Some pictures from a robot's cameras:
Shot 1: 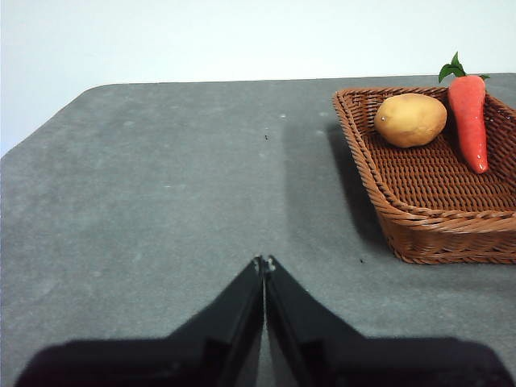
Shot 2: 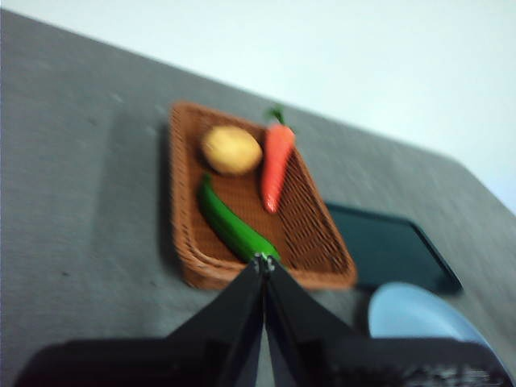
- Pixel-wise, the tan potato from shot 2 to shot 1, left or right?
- Right.
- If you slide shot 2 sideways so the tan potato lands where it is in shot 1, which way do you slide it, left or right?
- Right.
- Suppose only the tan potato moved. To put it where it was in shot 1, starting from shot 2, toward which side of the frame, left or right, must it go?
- Right.
